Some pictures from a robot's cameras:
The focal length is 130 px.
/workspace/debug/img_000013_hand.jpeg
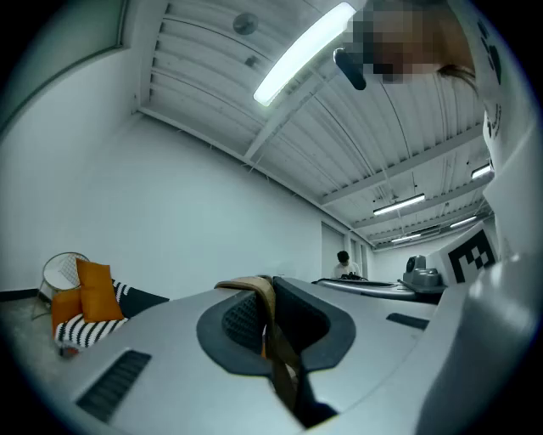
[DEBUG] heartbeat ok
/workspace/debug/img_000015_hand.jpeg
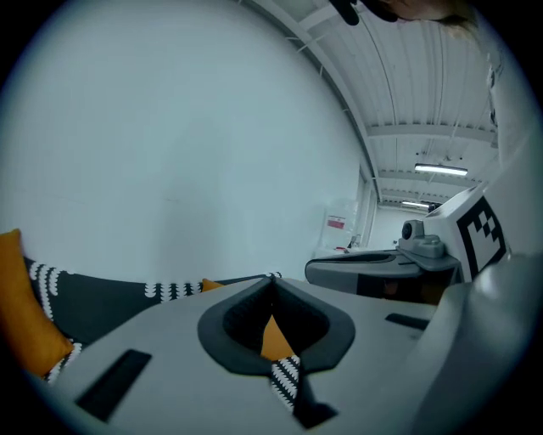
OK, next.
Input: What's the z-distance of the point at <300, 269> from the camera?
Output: About 1.17 meters.
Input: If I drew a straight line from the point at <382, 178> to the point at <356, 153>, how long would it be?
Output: Best guess: 2.09 meters.
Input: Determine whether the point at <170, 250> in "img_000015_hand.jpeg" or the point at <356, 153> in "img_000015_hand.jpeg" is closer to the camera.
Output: The point at <170, 250> in "img_000015_hand.jpeg" is closest.
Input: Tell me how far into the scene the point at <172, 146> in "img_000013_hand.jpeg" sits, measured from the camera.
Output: 1.46 meters or so.
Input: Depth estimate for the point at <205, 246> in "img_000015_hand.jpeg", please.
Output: Maybe 0.58 meters.
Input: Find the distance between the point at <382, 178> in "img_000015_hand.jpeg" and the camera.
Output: 2.99 meters, roughly.
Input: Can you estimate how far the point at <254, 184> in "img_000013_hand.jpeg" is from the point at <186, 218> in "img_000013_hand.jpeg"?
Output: About 1.20 meters, straight-line.
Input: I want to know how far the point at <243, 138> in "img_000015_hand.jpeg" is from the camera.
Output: Close to 0.62 meters.
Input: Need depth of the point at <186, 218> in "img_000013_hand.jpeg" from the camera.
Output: 1.40 meters from the camera.
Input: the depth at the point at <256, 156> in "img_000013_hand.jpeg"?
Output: I'd estimate 2.07 meters.
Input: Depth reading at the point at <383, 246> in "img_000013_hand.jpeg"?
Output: 4.90 meters, roughly.
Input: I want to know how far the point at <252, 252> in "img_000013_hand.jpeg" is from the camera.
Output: 1.79 meters, roughly.
